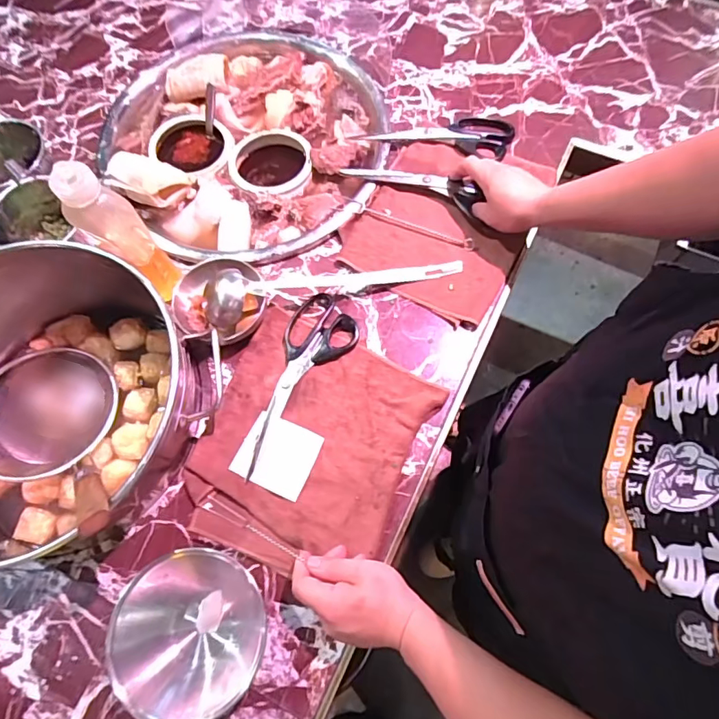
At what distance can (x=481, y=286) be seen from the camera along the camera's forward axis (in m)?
0.643

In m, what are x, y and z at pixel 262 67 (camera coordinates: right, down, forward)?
(-0.163, -0.492, 0.814)

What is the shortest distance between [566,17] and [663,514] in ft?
3.035

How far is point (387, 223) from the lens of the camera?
0.678 metres

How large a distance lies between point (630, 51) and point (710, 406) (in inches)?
32.23

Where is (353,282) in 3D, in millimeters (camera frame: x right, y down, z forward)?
(-8, -104, 652)

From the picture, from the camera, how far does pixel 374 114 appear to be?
756 millimetres

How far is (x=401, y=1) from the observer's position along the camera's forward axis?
857mm

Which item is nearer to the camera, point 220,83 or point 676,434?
point 676,434

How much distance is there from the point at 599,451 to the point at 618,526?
4.7 cm

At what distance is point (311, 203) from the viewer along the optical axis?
2.273ft

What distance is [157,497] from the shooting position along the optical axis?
1.843 feet

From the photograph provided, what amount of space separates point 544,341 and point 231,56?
1.128 m

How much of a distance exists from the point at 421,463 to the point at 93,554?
0.387 meters

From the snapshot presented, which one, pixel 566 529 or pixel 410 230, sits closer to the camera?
pixel 566 529

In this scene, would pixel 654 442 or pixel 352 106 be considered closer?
pixel 654 442

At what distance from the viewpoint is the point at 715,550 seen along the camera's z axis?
213 mm

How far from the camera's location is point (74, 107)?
0.794 meters

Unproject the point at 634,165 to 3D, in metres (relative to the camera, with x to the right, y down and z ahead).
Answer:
(0.273, -0.192, 0.478)

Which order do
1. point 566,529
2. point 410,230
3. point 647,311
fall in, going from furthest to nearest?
point 410,230 > point 647,311 > point 566,529

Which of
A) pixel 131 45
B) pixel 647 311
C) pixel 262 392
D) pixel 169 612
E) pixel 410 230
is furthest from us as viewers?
pixel 131 45

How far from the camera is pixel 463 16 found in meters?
0.836

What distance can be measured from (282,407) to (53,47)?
2.631ft
